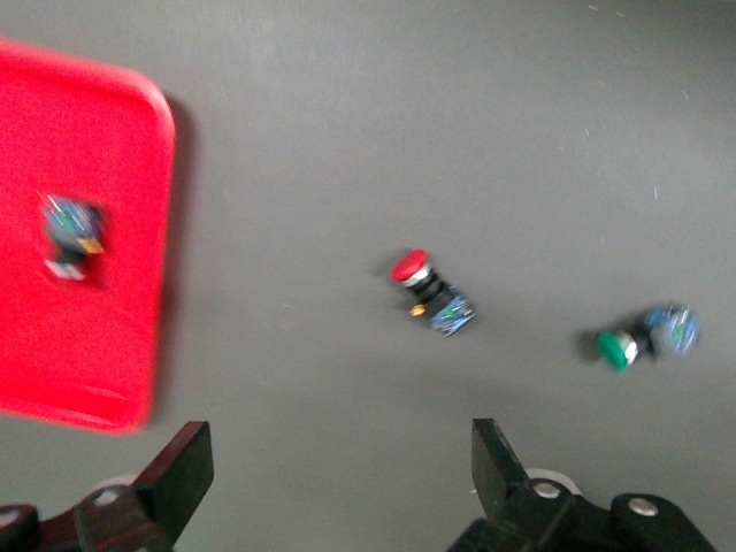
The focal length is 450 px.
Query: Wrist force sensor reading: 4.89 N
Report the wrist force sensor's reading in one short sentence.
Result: The wrist force sensor reads 4.89 N.
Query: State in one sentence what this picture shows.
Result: A gripper is over a grey surface with a red tray and three small push-button-like parts, one of which is in the tray.
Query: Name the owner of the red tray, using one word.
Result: Unknown
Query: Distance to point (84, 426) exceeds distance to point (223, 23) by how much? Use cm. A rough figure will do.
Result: 7
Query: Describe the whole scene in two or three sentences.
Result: A plain grey surface holds a red tray at the left, with a small white-capped part inside it. Two similar parts, one with a red cap and one with a green cap, lie on the surface outside the tray. The dark fingers of a gripper reach in from the bottom of the view.
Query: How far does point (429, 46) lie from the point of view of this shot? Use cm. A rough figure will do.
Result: 37
